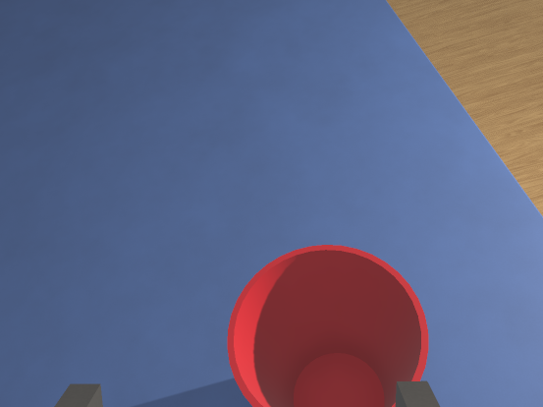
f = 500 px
The straight-line distance between the cup seen at x=327, y=342 and pixel x=436, y=204 is 14.4 centimeters.
The camera sees pixel x=348, y=27 at a depth of 53.2 centimeters.
The Euclidean distance from pixel x=72, y=339 to pixel x=291, y=146 measures 23.5 centimeters.
Of the cup seen at x=327, y=342 and pixel x=224, y=54, the more remote from the camera is pixel x=224, y=54.
Of pixel x=291, y=146 and pixel x=72, y=339, the shallower in depth is pixel x=72, y=339.
Looking through the camera, pixel x=226, y=127 is about 47.3 centimeters away.
Measured from the camera, pixel x=436, y=204 is 38.5 centimeters away.
The distance between the lens and pixel x=387, y=350 is 28.0 centimeters.
